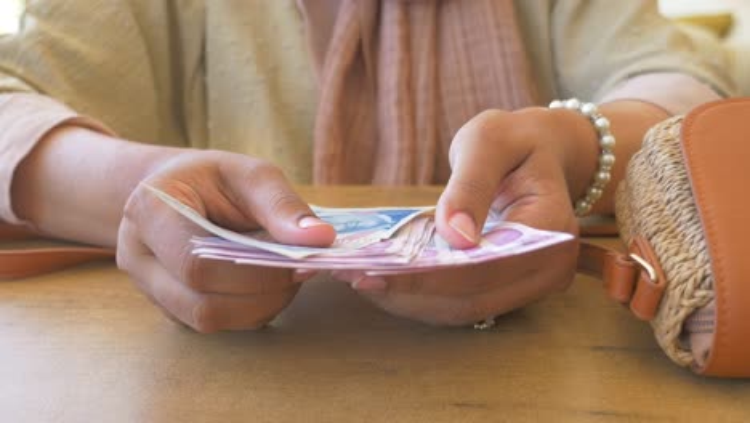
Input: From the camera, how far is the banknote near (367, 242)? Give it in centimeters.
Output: Close to 43.7 centimeters.
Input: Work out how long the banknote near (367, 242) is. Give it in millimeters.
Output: Looks like 151 millimeters.
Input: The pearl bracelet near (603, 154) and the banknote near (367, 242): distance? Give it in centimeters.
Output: It's about 18.5 centimeters.
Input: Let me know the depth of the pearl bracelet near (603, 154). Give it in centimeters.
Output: Around 56.5 centimeters.
